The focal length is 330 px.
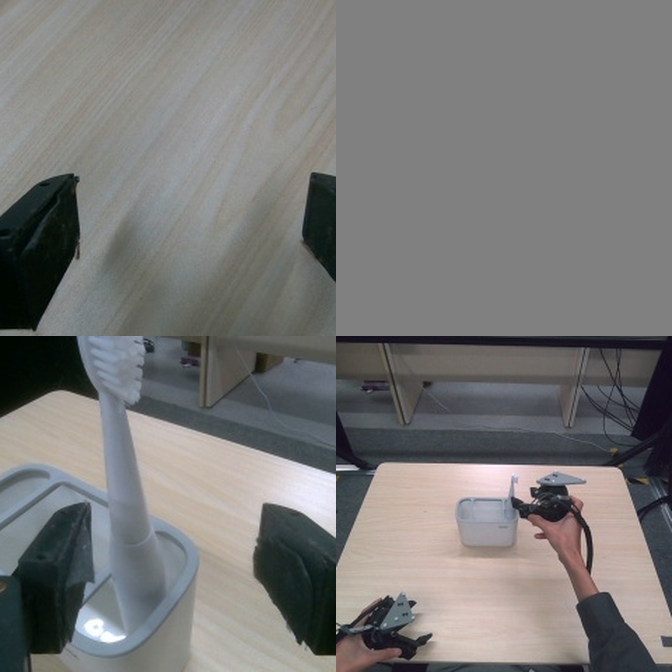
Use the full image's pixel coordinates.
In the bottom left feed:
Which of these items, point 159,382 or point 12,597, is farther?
point 159,382

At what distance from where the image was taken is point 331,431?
1553 mm

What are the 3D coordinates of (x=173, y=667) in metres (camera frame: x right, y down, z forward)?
(0.003, 0.098, 0.197)

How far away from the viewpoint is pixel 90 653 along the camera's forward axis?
12.8 cm

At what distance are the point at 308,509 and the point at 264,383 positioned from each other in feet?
5.824

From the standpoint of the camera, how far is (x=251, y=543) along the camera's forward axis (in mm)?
308

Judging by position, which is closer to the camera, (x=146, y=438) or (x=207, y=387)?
(x=146, y=438)

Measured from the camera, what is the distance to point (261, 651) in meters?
0.239

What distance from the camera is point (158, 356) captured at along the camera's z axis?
7.363 feet

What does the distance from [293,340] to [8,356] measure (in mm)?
1077

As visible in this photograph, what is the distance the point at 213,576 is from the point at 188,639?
8.6 cm

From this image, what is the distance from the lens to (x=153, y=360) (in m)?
2.193

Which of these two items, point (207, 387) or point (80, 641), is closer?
point (80, 641)

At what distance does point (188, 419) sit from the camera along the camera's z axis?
5.473 feet

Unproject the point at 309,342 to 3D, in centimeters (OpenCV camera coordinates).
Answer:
(55.3, -63.3, 131.1)

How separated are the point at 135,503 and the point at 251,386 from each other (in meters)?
1.958

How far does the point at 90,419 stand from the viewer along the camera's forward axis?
478mm

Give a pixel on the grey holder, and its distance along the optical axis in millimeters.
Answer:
[17, 537], 196 millimeters

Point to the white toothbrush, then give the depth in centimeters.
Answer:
(123, 474), 9.3 centimeters
